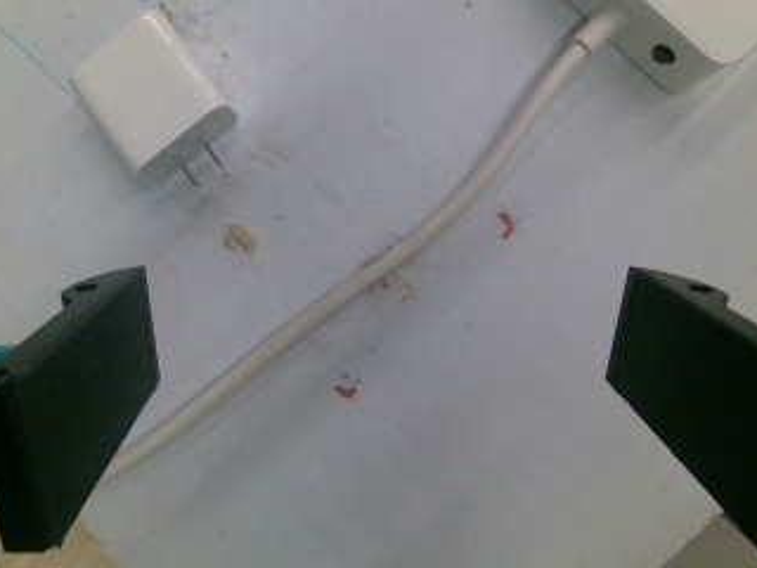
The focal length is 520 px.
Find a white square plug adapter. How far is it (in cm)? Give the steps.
Location: (157, 105)
Opposite edges: (113, 141), (205, 75)
Size in pixels = sqrt((205 - 113)^2 + (141 - 75)^2) = 113 px
True size: about 4.4 cm
Depth = focal length * true size / size in pixels = 520 * 4.4 / 113 = 20.2 cm
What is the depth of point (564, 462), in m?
0.212
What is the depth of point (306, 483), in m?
0.221
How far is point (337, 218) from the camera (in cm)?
21.8
